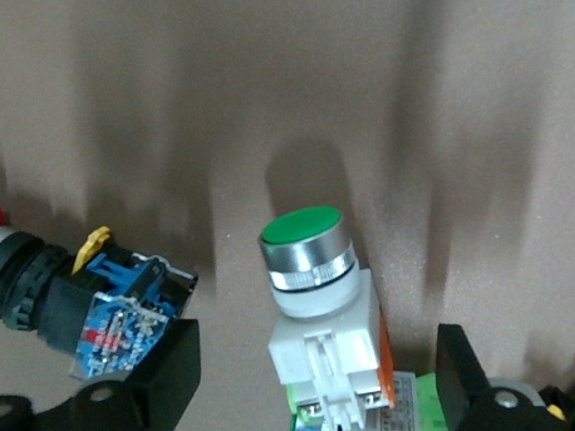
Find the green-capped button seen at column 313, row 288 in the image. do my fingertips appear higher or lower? lower
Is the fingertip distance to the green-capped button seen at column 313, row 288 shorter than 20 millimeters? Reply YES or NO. NO
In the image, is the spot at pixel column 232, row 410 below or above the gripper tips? below
